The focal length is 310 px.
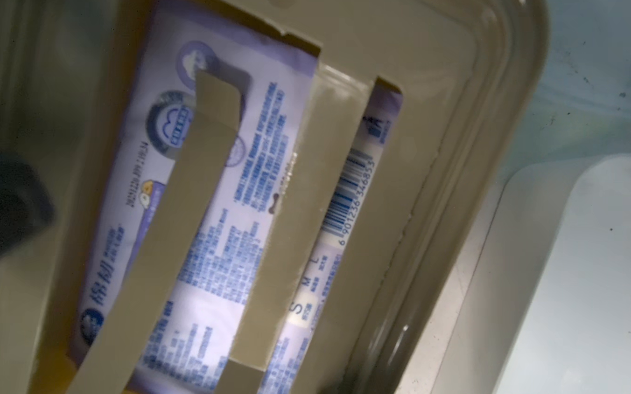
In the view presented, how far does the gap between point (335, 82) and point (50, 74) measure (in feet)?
0.247

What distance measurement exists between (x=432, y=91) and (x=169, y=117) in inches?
3.05

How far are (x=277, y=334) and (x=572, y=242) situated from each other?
6.83 inches

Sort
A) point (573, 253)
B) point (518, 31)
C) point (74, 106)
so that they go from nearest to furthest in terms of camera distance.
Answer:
point (518, 31) → point (74, 106) → point (573, 253)

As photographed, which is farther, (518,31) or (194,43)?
(194,43)

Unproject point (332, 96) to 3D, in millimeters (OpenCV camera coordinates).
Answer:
(5, -25, 90)

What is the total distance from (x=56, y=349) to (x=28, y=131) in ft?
0.213

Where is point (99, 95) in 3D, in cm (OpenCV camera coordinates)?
(-5.8, -2.5, 9.9)

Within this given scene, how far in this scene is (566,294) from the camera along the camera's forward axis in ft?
0.538

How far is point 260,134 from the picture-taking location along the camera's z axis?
101mm

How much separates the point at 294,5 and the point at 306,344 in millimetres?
92

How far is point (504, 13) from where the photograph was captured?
0.253 feet

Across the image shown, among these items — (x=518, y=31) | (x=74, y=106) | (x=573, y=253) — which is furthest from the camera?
(x=573, y=253)

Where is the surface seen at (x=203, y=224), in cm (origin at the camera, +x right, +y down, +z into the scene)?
(-3.5, 0.9, 10.8)

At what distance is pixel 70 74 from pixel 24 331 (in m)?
0.073

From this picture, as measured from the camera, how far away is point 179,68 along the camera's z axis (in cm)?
10.2

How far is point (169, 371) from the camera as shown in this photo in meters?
0.111

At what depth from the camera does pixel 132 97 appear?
0.349 ft

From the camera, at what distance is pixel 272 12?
8.9 centimetres

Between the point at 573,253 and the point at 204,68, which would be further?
the point at 573,253

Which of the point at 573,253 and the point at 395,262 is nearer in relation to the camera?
the point at 395,262

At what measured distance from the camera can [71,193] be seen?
0.335 ft

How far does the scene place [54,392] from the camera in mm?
110
